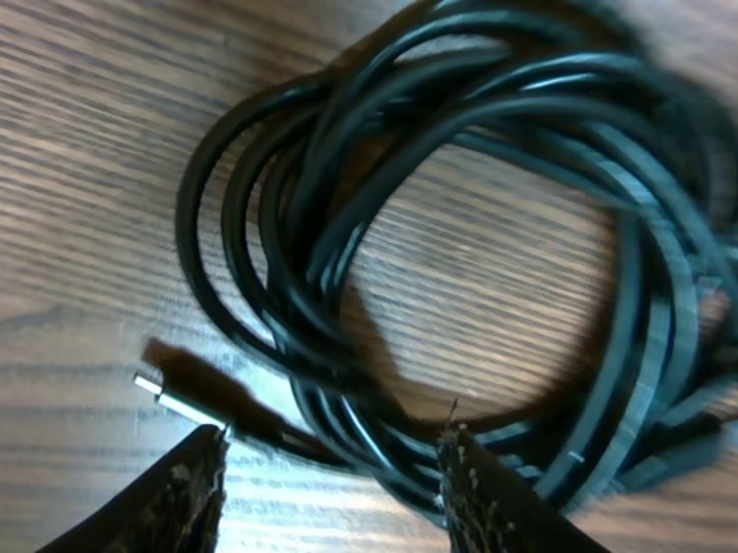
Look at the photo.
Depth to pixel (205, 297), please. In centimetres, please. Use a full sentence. The range from the camera to pixel (205, 297) is 11.5 centimetres.
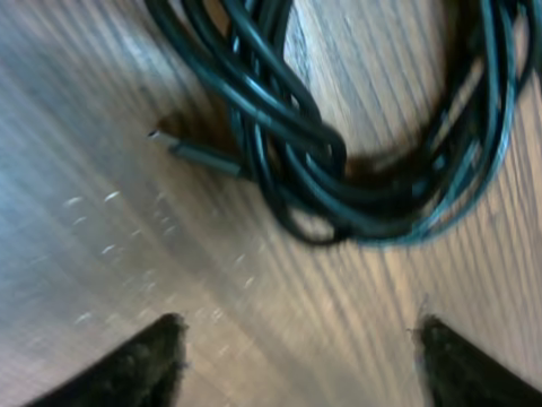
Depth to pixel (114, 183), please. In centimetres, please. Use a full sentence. The range from the camera to pixel (114, 183) is 11.9 centimetres.
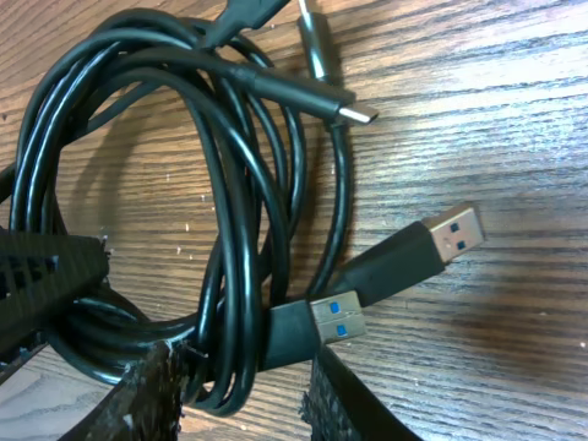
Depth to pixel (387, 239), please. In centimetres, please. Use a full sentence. The range from the camera to pixel (387, 239) is 11.6 centimetres.
